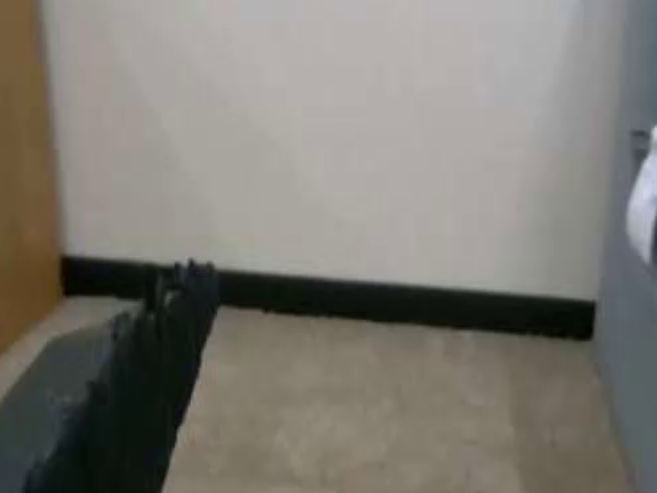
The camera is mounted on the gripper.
Q1. What's the range from the camera to point column 640, row 63? I need it in centimetres. Answer in a sentence.
A1. Along the camera's viewing axis, point column 640, row 63 is 76.1 centimetres out.

Q2. Which is nearer to us in this shot, point column 71, row 172 or point column 627, row 397? Answer in a sentence.
A2. Comparing how far point column 71, row 172 and point column 627, row 397 are from the camera, the nearer is point column 627, row 397.

Q3. Give me the depth of point column 411, row 292. I need it in centimetres. Answer in a sentence.
A3. The camera sees point column 411, row 292 at a depth of 100.3 centimetres.

Q4. Does point column 547, row 321 fall at a range of less than 200 centimetres from the camera?
A4. Yes.

Q5. please estimate depth for point column 512, row 440
I need it in centimetres. Answer in a sentence.
A5. Relative to the camera, point column 512, row 440 sits at a depth of 75.6 centimetres.

Q6. Please tell me the depth of point column 440, row 428 as seen from the camera. I need it in centimetres. Answer in a sentence.
A6. Point column 440, row 428 lies at roughly 78.0 centimetres from the camera.

